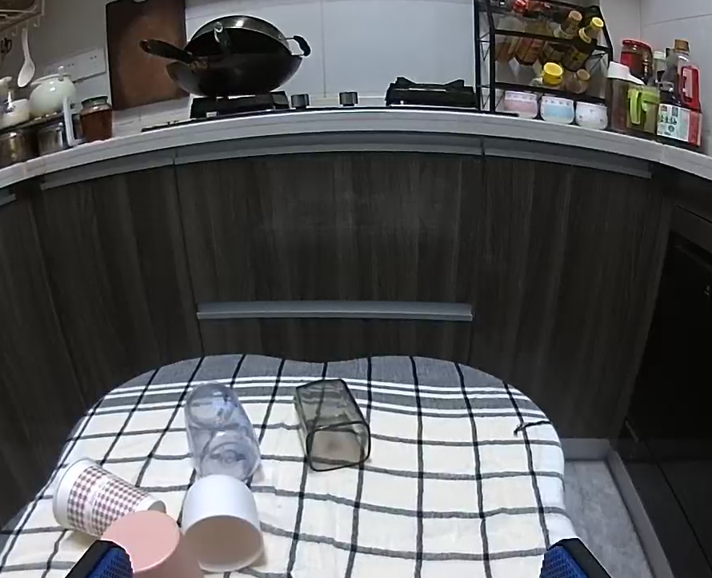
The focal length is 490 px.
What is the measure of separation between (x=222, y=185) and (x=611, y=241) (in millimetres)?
783

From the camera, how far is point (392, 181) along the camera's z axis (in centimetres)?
92.0

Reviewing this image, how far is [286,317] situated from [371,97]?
0.76 m

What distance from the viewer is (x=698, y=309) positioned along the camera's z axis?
74.7 cm

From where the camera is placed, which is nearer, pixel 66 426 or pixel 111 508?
pixel 111 508

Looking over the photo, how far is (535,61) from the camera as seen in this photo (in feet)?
4.02

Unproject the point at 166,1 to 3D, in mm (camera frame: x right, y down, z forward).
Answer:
(-555, -936, 1277)

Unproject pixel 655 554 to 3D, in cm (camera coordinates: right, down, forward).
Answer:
(64.3, 50.9, 78.1)

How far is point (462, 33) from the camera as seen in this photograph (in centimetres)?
130.0

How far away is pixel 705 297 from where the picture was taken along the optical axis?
2.371 ft

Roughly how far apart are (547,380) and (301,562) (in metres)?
0.84

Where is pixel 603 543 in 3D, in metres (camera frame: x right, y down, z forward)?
(0.566, 0.532, 0.892)

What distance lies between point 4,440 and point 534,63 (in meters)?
1.62

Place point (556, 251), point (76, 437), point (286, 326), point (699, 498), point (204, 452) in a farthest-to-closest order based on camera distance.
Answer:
point (286, 326) → point (556, 251) → point (699, 498) → point (76, 437) → point (204, 452)

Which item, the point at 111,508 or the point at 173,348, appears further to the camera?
the point at 173,348

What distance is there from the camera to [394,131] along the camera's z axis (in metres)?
0.86

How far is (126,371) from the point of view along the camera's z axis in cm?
111.2

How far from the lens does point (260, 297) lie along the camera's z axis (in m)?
1.02

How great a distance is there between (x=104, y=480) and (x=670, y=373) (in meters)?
0.97

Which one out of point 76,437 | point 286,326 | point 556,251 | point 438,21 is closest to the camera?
point 76,437

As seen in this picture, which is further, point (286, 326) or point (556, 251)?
point (286, 326)

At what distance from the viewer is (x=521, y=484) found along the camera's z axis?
449 millimetres

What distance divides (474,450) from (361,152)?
0.60m
